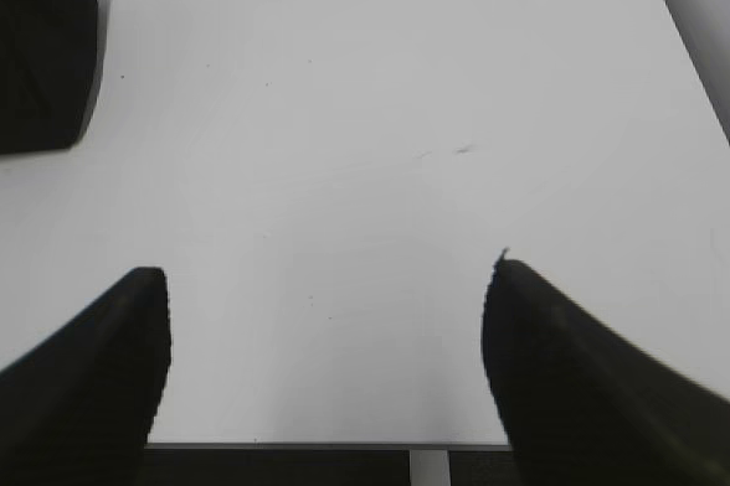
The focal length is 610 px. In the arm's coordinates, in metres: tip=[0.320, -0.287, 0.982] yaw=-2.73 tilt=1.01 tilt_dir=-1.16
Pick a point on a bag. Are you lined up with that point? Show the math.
Bag: at (10, 29)
Going straight down, the gripper lands at: (324, 474)
Error right in the image ≈ -0.163 m
Error up in the image ≈ 0.206 m
Image right, in the arm's axes = (cos(yaw), sin(yaw)) = (cos(-2.73), sin(-2.73)) = (-0.916, -0.400)
Image up, in the arm's axes = (-sin(yaw), cos(yaw)) = (0.400, -0.916)
Move = error right · image right + error up · image up = -0.163 · (-0.916, -0.400) + 0.206 · (0.400, -0.916) = (0.232, -0.123) m
Goal = tip + move = (0.320, -0.287) + (0.232, -0.123) = (0.552, -0.410) m
Distance to move = √(0.232² + (-0.123)²) = 0.263 m
Lined up (within 0.02 m)? 0.263 ≥ 0.02, so no
